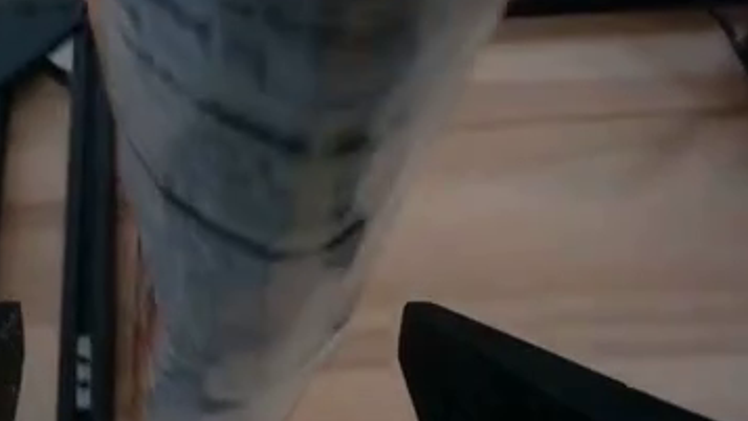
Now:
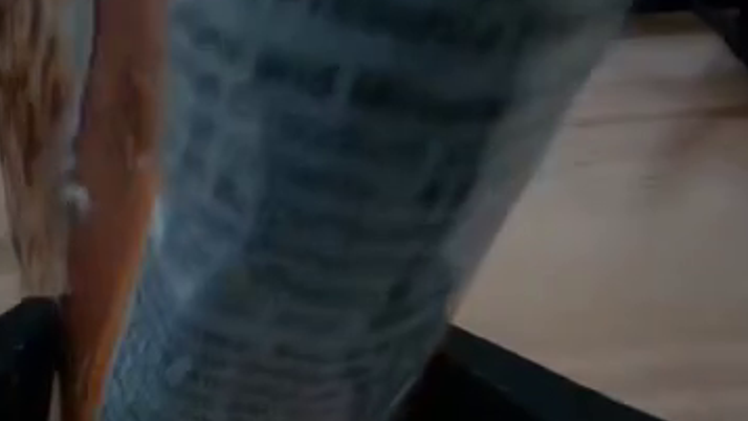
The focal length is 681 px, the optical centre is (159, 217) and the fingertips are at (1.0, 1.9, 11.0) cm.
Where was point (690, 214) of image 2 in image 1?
[657, 201]
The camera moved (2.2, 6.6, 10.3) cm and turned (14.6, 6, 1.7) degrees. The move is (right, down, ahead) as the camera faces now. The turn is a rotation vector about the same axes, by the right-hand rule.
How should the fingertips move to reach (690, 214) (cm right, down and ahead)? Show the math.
In image 1: (657, 201)
Lens distortion: small
With the camera's turn undone = (657, 201) rotated by (-14.6, -6, -1.7) degrees = (567, 359)
Shift in y = 359 - 214 = 145 px
Pixels from centre = 359 - 217 = 142 px
Depth = (focal length * move down - pixels from centre * move ahead) / shift = (681 * 6.6 - 142 * 10.3) / 145 = (4494.6 - 1462.6) / 145 = 3032 / 145 = 20.9 cm
Right of the camera ~ 16.5 cm
Down from the camera ~ -0.1 cm
From the fingertips = (right, down, depth) - fingertips = (16.5, -0.1, 20.9) - (1.0, 1.9, 11.0) = (15.5, -2.0, 9.9) cm
Between the fingers? no
